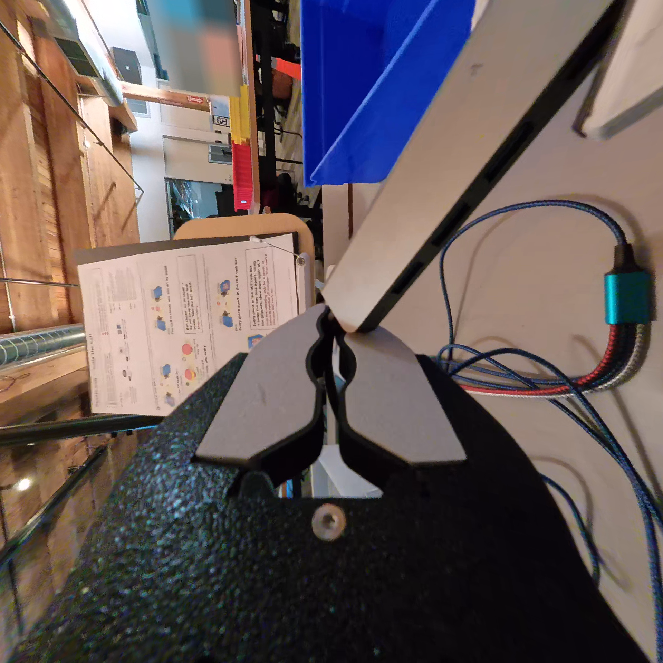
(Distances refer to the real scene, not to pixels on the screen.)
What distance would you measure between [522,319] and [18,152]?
5206 millimetres

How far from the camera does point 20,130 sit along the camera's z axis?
3180 millimetres

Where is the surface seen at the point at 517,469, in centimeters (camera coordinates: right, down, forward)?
(4.1, 3.0, 6.1)

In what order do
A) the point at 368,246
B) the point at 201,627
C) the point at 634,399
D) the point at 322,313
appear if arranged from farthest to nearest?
the point at 634,399
the point at 322,313
the point at 368,246
the point at 201,627

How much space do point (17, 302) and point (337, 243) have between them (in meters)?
4.66

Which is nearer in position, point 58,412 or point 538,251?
point 538,251

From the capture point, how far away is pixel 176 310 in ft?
1.53

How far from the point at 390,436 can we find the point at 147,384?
0.55 m

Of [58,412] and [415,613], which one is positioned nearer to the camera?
[415,613]

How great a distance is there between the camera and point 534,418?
0.20 meters

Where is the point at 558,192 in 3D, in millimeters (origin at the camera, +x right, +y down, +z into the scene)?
(141, -87, 174)

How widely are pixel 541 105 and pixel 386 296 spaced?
0.179ft

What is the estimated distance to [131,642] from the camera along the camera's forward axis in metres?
0.04

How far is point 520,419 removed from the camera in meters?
0.21

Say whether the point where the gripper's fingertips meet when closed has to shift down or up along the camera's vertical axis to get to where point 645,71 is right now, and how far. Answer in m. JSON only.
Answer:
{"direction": "up", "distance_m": 0.033}

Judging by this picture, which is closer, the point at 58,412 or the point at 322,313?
the point at 322,313

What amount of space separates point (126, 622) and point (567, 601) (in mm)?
63

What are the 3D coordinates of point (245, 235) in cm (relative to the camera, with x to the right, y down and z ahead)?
(-13.4, -15.0, 43.3)

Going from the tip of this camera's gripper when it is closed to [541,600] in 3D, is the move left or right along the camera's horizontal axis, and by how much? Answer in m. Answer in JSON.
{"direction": "right", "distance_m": 0.031}

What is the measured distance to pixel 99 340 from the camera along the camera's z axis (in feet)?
1.71

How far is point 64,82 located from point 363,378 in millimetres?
6728

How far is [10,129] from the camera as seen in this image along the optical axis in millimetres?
3140

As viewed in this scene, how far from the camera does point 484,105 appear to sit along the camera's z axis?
0.06 m

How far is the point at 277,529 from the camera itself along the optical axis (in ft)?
0.16

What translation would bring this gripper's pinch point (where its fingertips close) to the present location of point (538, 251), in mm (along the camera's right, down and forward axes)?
(139, -43, 43)

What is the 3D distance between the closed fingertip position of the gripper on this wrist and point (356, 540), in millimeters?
107

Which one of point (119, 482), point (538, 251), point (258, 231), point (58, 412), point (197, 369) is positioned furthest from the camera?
point (58, 412)
